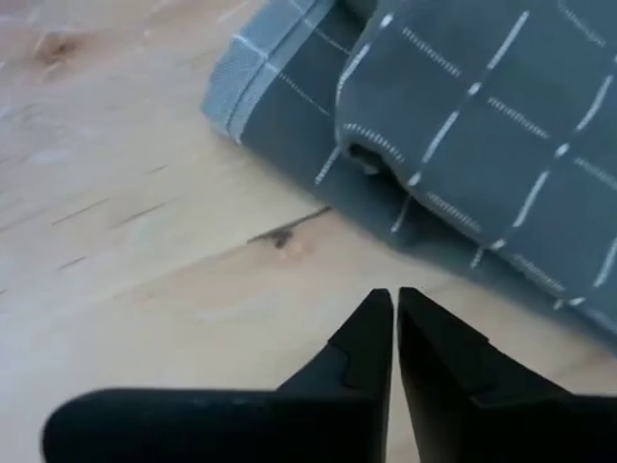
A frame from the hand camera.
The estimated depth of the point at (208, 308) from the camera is 6.2 inches.
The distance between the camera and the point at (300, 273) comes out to 6.2 inches.
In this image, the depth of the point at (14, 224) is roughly 6.6 inches.
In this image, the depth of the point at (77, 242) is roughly 6.5 inches.
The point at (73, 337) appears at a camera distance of 6.3 inches.
